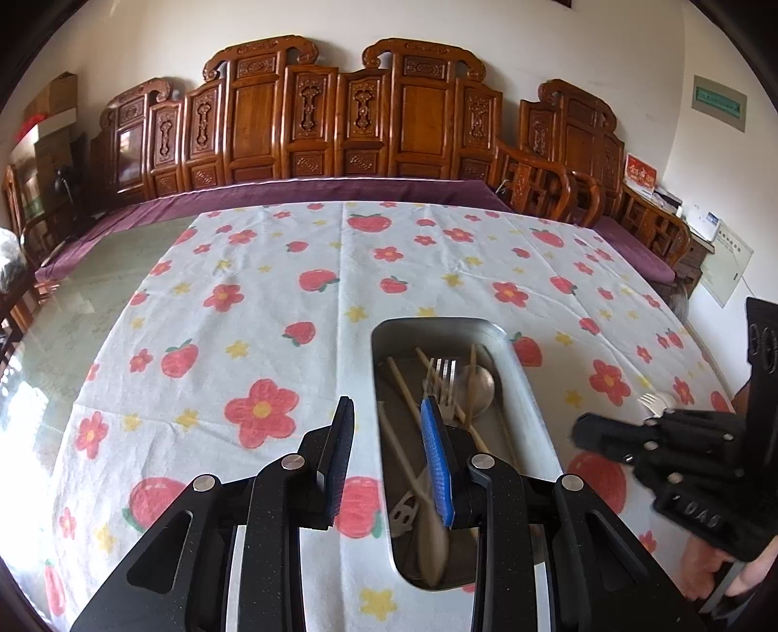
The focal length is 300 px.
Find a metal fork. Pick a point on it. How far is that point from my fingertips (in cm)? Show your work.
Where the fingertips would meet: pixel (387, 408), depth ≈ 13.1 cm
Metal fork: pixel (441, 372), depth ≈ 25.0 cm
Forward = object depth − fingertip depth = 25.0 − 13.1 = 11.9 cm
Right of the fingertips ≈ 4.5 cm
Down from the fingertips ≈ 0.0 cm
Distance = √(forward² + right² + down²) = √(11.9² + 4.5² + 0.0²) = 12.7 cm
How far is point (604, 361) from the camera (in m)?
0.311
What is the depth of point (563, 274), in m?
0.452
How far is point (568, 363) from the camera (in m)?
0.306
